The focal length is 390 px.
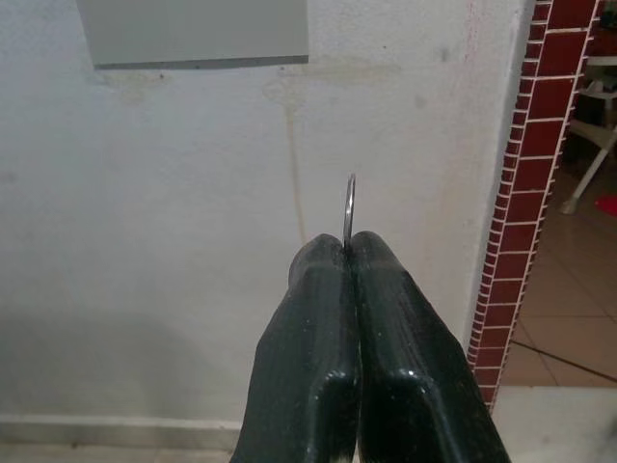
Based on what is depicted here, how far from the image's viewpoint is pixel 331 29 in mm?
493

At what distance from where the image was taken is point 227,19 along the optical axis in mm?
489

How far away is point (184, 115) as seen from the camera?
55.0 centimetres

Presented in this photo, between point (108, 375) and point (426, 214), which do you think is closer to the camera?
point (426, 214)

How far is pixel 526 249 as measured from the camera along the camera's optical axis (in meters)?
0.603

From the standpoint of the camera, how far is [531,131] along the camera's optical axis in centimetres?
51.8

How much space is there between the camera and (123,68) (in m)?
0.523

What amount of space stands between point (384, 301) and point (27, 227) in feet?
2.475

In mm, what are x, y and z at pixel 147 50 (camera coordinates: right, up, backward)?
(-212, 232, -511)

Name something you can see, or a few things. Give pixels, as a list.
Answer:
- key ring (350, 207)

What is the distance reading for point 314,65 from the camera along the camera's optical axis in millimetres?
514

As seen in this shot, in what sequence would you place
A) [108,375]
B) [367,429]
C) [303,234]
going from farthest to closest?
1. [108,375]
2. [303,234]
3. [367,429]

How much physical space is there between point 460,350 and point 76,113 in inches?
24.88

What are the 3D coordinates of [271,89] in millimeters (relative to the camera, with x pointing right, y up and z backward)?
(-50, 187, -529)

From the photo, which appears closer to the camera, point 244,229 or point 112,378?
point 244,229

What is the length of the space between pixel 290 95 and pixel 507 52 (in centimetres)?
28.6

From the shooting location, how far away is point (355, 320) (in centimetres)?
6.6

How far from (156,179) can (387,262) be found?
1.906 ft
